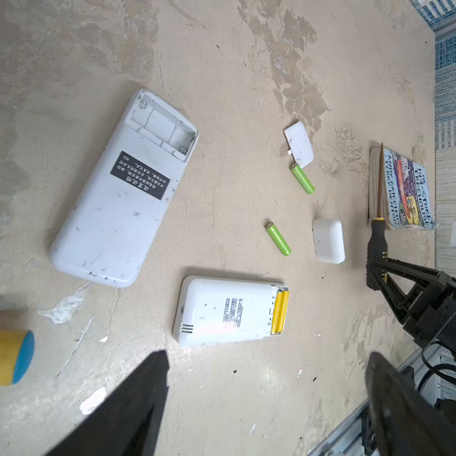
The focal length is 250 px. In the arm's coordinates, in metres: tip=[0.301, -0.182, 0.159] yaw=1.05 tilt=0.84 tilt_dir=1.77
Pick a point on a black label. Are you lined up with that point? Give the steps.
Black label: at (144, 178)
Going straight down, the gripper lands at: (146, 295)
Gap right in the image ≈ -0.008 m
Gap up in the image ≈ 0.084 m
Image right, in the arm's axes = (cos(yaw), sin(yaw)) = (cos(1.05), sin(1.05)) = (0.498, 0.867)
Image up, in the arm's axes = (-sin(yaw), cos(yaw)) = (-0.867, 0.498)
Move = gap right × image right + gap up × image up = -0.008 × (0.498, 0.867) + 0.084 × (-0.867, 0.498) = (-0.077, 0.035) m
Goal = tip + move = (0.301, -0.182) + (-0.077, 0.035) = (0.224, -0.147) m
Distance to move = √((-0.077)² + 0.035²) = 0.085 m
Lined up (within 0.02 m)? 0.085 ≥ 0.02, so no
